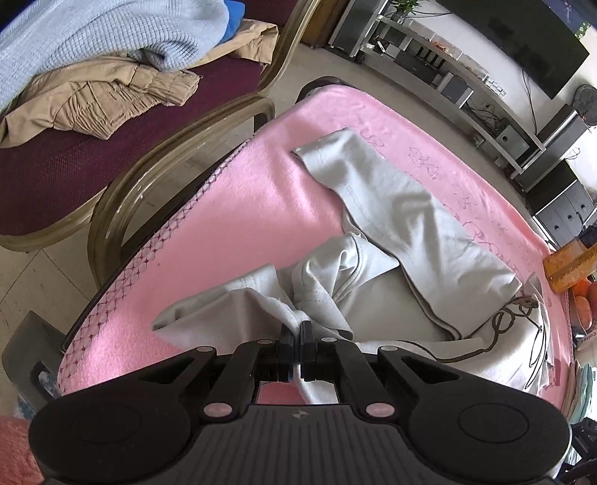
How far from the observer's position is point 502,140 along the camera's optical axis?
159.7 centimetres

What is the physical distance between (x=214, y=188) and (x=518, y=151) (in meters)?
2.389

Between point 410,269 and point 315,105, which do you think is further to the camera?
point 315,105

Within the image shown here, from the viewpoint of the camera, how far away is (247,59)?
0.799 feet

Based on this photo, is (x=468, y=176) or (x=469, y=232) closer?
(x=469, y=232)

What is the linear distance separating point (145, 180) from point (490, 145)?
96.89 inches

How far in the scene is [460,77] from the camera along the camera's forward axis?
145.3 centimetres

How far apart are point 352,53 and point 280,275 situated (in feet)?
7.194

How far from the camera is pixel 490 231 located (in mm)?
352

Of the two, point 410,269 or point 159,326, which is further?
point 410,269

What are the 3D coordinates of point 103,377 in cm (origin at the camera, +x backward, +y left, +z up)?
(-11.6, 10.9, -6.3)

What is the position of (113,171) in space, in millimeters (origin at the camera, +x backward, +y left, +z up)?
(-155, 131, 64)

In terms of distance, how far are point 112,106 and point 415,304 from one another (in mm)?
264

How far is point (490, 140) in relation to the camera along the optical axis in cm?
161.4

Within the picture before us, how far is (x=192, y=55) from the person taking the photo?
13.4 cm

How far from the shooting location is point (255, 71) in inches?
10.36

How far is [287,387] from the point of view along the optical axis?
0.153 m

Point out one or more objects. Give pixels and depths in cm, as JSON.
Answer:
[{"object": "pink embroidered cloth", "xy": [261, 194], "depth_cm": 22.2}, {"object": "pale grey cotton garment", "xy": [407, 231], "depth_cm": 24.9}]
